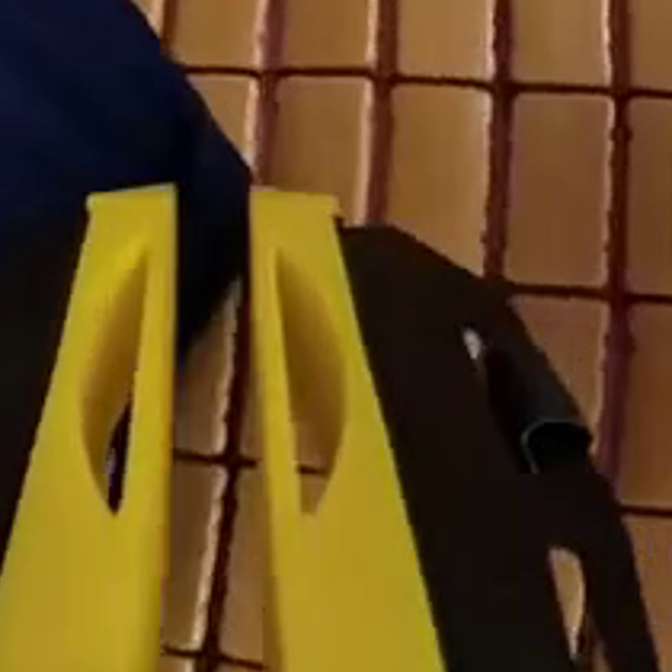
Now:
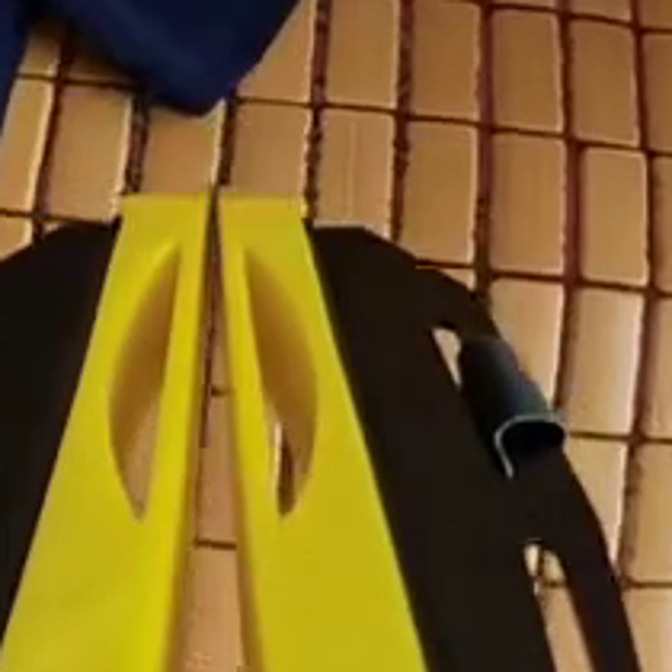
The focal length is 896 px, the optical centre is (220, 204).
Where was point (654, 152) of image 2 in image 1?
out of view
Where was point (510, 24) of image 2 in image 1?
out of view
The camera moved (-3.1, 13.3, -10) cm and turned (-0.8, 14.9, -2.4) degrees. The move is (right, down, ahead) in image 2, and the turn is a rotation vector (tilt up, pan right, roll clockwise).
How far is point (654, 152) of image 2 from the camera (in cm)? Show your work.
In image 1: out of view, so can't triangulate
Depth ≈ 26.9 cm
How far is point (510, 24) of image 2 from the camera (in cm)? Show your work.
In image 1: out of view, so can't triangulate
Depth ≈ 28.0 cm
